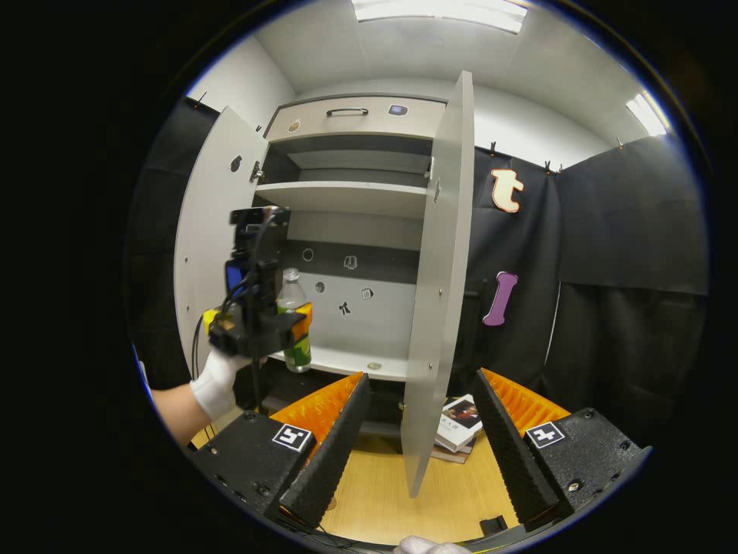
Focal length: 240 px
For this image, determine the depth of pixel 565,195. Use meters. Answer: 0.806 meters
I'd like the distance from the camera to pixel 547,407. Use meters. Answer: 0.068 meters
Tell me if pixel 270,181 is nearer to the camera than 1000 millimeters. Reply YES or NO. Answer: YES
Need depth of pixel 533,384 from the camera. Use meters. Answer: 0.939 meters
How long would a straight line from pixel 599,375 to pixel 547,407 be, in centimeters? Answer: 107.1 centimeters
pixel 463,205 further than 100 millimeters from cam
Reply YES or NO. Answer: YES
